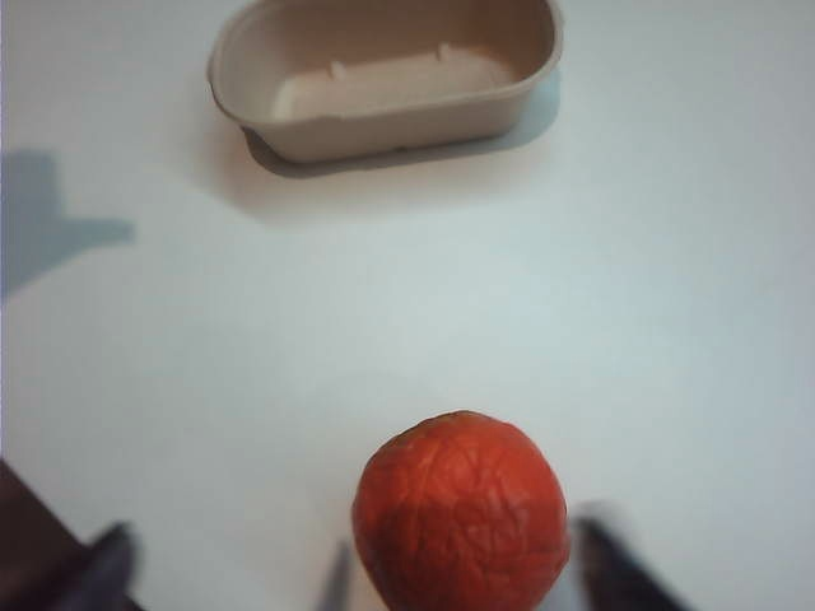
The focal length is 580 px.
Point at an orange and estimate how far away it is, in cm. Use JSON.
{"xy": [461, 509], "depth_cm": 17.4}
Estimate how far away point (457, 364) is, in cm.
27.4
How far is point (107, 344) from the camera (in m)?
0.299
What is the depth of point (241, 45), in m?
0.343
